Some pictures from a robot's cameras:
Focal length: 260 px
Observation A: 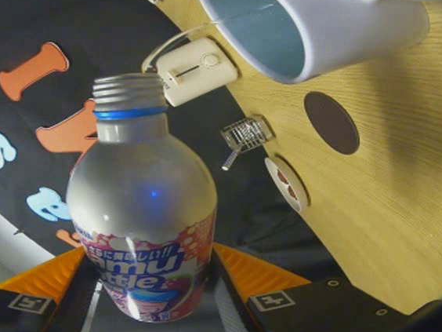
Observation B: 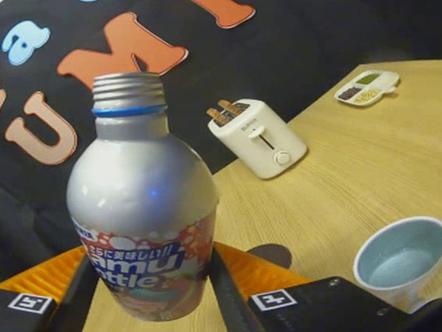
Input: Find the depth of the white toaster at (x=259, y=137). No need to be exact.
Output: 43 centimetres
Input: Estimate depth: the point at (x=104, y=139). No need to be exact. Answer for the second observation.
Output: 9 centimetres
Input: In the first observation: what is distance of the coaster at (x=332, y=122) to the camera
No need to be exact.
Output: 26 centimetres
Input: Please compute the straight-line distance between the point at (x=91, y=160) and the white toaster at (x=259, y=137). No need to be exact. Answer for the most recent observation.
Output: 36 centimetres
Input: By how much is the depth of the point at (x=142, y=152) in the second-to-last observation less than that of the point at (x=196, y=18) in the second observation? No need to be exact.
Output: 49 centimetres
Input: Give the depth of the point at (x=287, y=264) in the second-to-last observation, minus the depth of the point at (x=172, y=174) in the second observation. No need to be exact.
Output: 84 centimetres
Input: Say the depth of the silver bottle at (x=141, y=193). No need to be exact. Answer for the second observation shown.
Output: 8 centimetres
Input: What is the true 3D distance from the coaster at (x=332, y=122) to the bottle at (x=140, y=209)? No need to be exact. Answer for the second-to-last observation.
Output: 25 centimetres
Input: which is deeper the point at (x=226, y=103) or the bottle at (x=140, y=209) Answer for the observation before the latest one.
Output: the point at (x=226, y=103)
